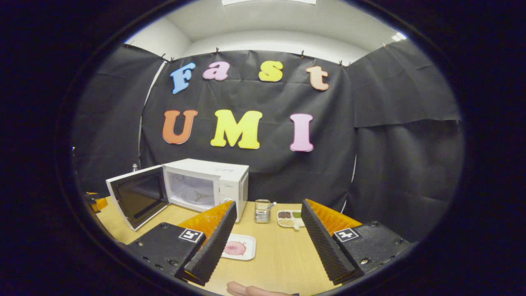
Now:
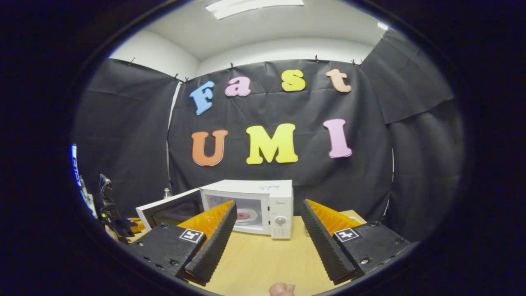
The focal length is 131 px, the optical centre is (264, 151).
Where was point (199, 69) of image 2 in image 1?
[187, 49]
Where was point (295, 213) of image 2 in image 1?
[248, 199]
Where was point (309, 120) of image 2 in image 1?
[277, 111]
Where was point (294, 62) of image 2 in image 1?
[278, 54]
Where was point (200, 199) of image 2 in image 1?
[162, 175]
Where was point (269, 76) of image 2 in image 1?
[249, 64]
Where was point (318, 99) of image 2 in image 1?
[291, 92]
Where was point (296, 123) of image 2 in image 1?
[264, 112]
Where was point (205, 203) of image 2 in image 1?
[167, 180]
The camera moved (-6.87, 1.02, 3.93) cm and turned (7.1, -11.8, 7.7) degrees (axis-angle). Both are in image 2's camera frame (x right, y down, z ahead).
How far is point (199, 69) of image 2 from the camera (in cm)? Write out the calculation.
Same point in image 1: (187, 49)
Lens distortion: too large to triangulate
Depth by eye ≈ 135.0 cm
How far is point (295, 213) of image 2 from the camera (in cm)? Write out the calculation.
Same point in image 1: (248, 199)
Lens distortion: too large to triangulate
Depth by eye ≈ 72.3 cm
